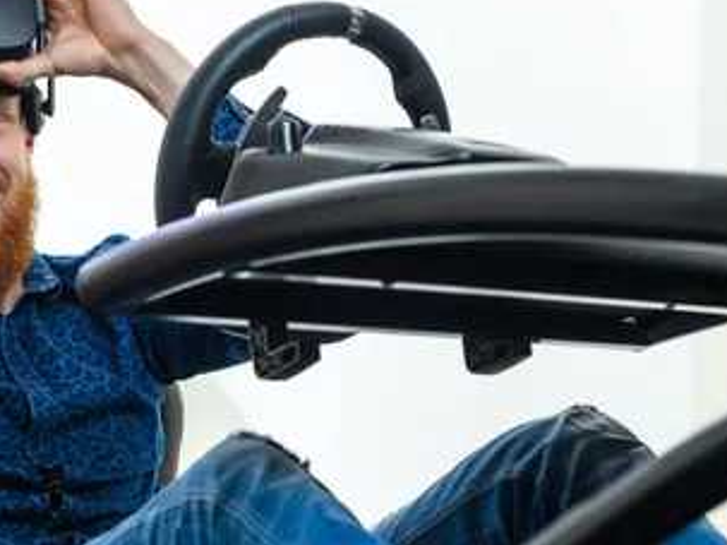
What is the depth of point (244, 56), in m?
1.271
